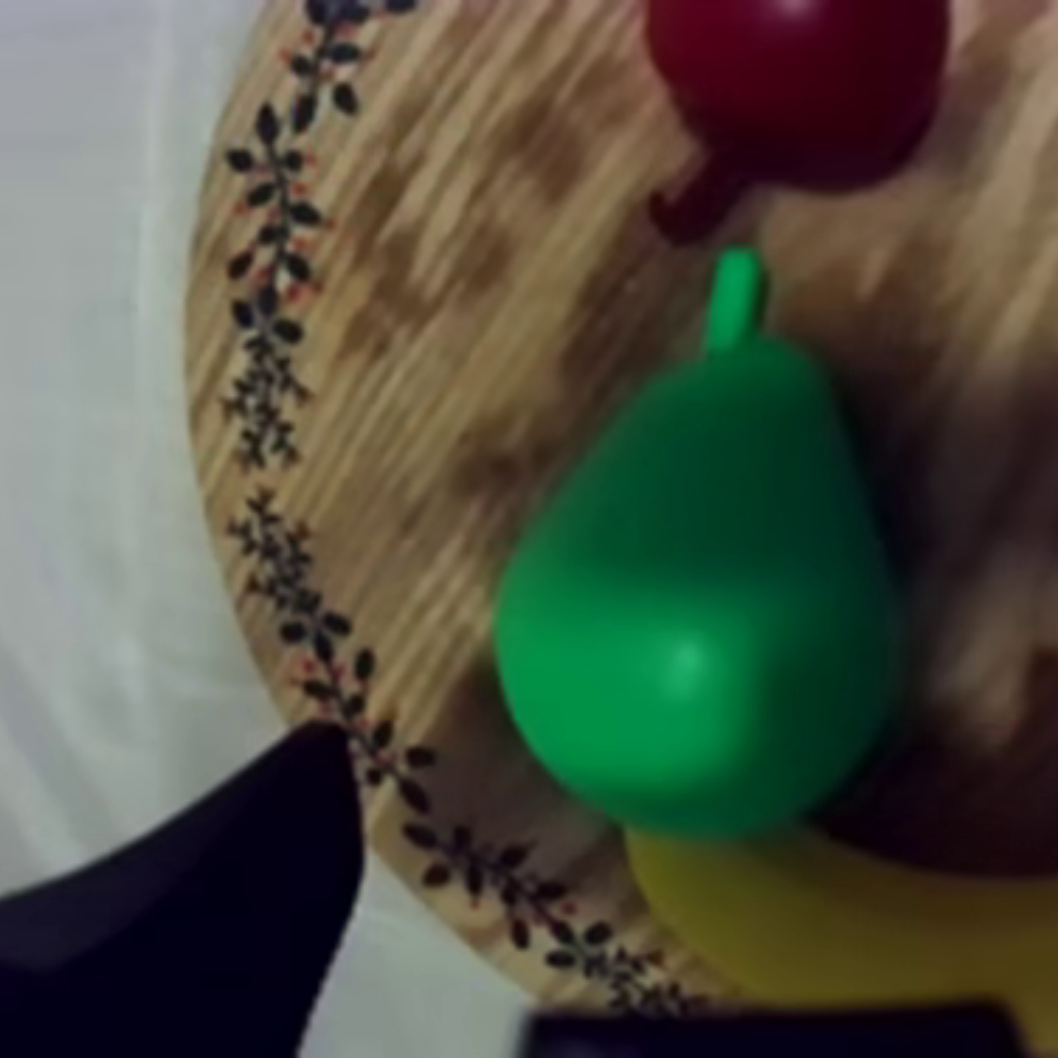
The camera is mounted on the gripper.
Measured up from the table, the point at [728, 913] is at 36 millimeters.
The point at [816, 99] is 42 millimeters above the table.
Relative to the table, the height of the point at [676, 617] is 61 millimeters.
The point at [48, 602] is 0 millimeters above the table.
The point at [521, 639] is 57 millimeters above the table.
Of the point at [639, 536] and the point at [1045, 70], the point at [1045, 70] is lower.
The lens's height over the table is 209 millimeters.
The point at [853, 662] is 45 millimeters above the table.
